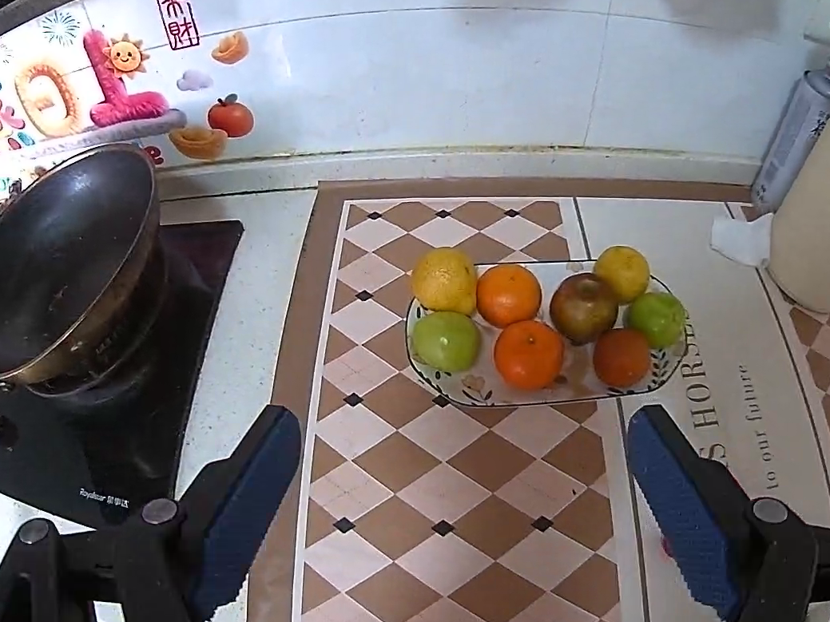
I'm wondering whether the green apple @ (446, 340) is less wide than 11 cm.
yes
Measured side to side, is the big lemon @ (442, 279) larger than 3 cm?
yes
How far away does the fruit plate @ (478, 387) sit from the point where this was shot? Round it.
It's 44 cm away.
